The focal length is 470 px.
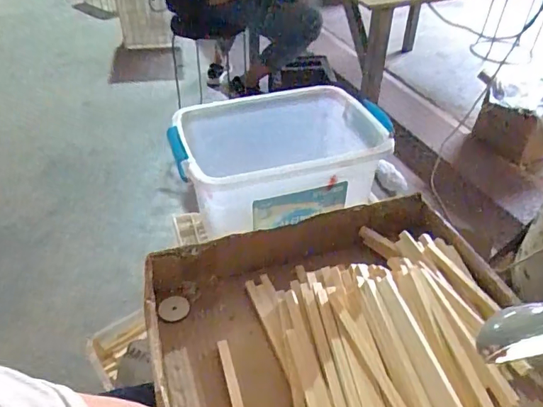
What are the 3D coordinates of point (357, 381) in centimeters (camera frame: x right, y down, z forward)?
(8.3, 17.2, 45.4)

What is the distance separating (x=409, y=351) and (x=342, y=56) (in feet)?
7.698

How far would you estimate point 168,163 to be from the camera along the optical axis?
71.25 inches

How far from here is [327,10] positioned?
8.341ft

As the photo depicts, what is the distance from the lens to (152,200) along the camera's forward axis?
1.753m

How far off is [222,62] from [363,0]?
39.25 inches

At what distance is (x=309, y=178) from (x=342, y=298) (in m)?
0.151

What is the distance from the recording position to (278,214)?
1.985ft

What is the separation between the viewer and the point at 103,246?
1581mm

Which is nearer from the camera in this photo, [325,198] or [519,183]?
[325,198]

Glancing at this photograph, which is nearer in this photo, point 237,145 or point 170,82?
point 237,145

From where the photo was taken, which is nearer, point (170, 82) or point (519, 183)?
point (519, 183)

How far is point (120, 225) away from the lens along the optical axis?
1640 millimetres

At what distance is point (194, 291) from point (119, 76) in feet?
6.878

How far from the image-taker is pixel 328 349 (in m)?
0.484

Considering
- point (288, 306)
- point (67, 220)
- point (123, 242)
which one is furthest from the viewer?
point (67, 220)

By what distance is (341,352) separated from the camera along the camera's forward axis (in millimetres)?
478

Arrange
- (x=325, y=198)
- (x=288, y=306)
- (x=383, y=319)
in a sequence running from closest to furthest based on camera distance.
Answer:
(x=383, y=319)
(x=288, y=306)
(x=325, y=198)

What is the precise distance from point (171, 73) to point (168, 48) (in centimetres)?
12.6

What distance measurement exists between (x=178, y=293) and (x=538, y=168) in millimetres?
1861

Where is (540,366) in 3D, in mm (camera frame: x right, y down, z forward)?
(275, 166, 479)

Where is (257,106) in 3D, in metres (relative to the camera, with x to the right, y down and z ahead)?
(-0.020, -0.142, 0.686)

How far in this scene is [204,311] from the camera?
0.568m
